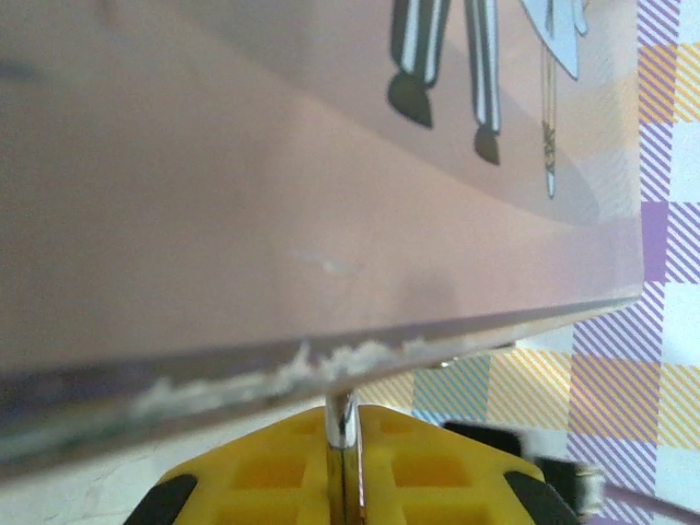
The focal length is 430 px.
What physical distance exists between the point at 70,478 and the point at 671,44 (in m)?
0.646

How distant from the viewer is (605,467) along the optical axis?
0.468 m

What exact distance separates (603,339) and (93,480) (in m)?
0.498

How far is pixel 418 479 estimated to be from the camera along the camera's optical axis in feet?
0.235

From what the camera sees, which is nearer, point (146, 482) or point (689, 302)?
point (146, 482)

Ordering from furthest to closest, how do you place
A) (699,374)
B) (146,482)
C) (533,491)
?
(699,374) → (146,482) → (533,491)

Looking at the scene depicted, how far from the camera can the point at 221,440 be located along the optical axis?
9.62 inches

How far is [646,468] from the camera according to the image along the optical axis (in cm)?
45.8

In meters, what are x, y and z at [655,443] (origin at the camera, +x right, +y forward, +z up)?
(0.335, 0.457, -0.193)

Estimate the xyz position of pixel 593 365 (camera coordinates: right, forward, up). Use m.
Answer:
(0.280, 0.477, -0.114)

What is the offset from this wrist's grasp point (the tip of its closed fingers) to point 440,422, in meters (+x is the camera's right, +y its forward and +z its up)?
(0.116, 0.425, -0.157)

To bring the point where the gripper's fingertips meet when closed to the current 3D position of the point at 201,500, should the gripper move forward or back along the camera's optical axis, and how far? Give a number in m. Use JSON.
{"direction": "back", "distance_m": 0.036}

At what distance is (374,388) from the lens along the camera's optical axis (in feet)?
1.779

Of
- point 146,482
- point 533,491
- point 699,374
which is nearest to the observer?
point 533,491

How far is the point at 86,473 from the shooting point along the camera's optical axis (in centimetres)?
15.4

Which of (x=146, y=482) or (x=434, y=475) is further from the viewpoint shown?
(x=146, y=482)

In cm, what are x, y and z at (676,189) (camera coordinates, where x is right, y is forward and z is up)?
(36.4, 46.5, 8.1)

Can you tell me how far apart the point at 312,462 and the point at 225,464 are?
1.4 centimetres

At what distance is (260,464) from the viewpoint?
0.230ft

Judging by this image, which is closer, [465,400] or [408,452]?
[408,452]

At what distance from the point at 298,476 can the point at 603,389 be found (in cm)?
51.0

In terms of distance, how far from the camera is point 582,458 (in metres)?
0.475

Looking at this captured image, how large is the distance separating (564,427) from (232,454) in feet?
1.693

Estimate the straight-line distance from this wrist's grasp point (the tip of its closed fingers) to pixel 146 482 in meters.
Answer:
0.140

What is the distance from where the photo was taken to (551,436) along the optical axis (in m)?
0.484

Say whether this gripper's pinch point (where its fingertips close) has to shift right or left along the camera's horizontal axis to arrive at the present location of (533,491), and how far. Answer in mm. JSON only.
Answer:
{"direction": "right", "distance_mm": 25}

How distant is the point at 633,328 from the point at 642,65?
297mm
